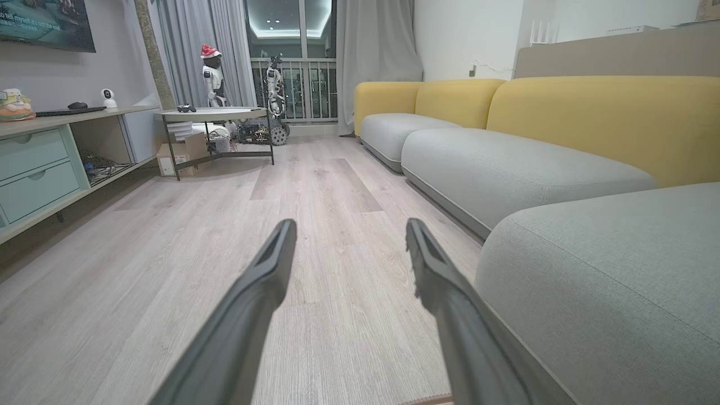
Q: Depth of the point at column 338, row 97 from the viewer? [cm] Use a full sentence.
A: The distance from the camera to the point at column 338, row 97 is 354.3 centimeters.
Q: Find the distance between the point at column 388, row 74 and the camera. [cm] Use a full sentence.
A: The camera is separated from the point at column 388, row 74 by 337.5 centimeters.
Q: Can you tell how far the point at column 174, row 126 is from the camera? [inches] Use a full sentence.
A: The distance between the lens and the point at column 174, row 126 is 76.2 inches.
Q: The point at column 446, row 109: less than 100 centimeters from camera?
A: nope
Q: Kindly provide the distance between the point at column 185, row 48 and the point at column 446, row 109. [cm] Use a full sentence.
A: Measured in 3D, the distance from the point at column 185, row 48 to the point at column 446, row 109 is 274.7 centimeters.
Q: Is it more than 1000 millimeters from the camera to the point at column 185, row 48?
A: yep
